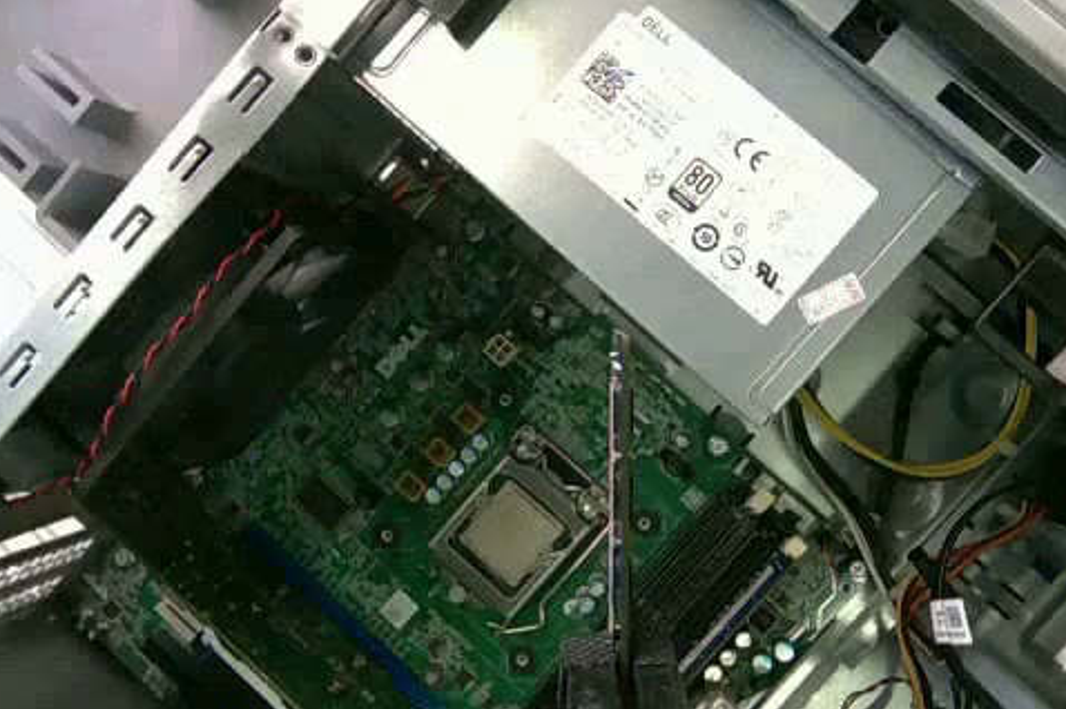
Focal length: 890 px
How long is the white printed label seen at 716,172 in reality in centimeters? -> 7.7
Does the white printed label seen at 716,172 measure less than 8 centimeters from side to side? (Y/N) -> Y
